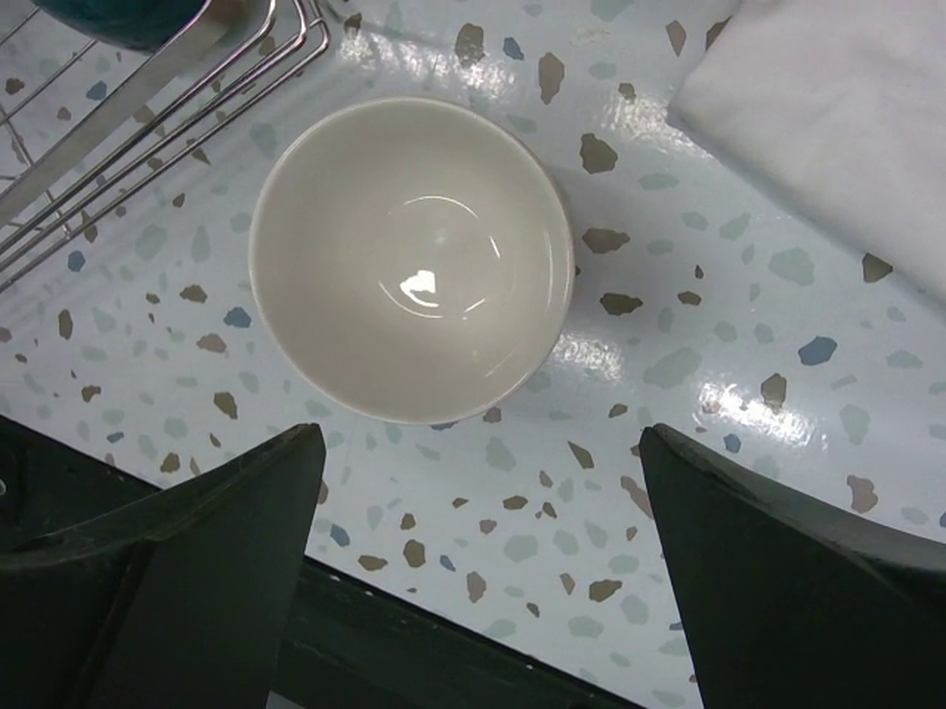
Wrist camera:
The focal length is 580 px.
Does the dish rack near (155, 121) appear on the left or right relative to the tool tip? Answer in a sentence.
For alignment with the dish rack, the direction of travel is left.
Tell me the gap between the fingertips and the small white bowl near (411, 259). [cm] Answer in a sentence.
Distance from the claw tips to the small white bowl is estimated at 13.6 centimeters.
what's the forward distance to the dish rack from the fingertips along the gripper's axis
[cm] Answer in a sentence.
Looking down the gripper's axis, the fingertips are behind the dish rack by 17.2 centimeters.
